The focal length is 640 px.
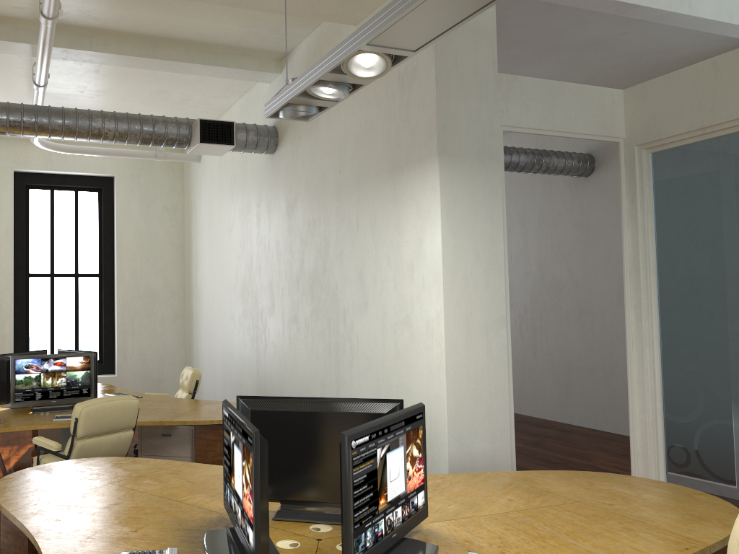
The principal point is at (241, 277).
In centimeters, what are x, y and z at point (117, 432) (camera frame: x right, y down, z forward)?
(-102, 129, 529)

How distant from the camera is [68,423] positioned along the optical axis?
5611 millimetres

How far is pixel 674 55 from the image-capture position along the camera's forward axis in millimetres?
7060

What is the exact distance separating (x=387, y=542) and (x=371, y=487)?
0.27 metres

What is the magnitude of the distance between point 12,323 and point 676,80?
8.83 meters

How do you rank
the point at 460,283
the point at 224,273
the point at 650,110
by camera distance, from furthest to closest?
the point at 224,273, the point at 650,110, the point at 460,283

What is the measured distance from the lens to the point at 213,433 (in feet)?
18.8

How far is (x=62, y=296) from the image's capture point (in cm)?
1784

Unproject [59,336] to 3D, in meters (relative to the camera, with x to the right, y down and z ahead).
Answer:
(-5.04, 1.65, 17.72)

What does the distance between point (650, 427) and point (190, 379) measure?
450cm

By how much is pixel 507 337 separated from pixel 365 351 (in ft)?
3.86

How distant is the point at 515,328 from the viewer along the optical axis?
10077 millimetres

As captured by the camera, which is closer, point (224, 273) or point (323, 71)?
point (323, 71)

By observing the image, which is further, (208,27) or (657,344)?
(208,27)

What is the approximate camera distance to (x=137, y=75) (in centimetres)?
743

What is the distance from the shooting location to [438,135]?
14.6 ft

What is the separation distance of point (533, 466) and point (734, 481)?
2.49 metres

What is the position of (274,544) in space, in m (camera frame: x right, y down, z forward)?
(0.14, 1.12, 2.67)

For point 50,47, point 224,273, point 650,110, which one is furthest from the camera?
point 224,273

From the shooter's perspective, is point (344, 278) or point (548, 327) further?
point (548, 327)

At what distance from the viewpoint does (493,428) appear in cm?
450

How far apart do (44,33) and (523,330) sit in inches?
319

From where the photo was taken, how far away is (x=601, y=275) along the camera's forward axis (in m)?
8.61
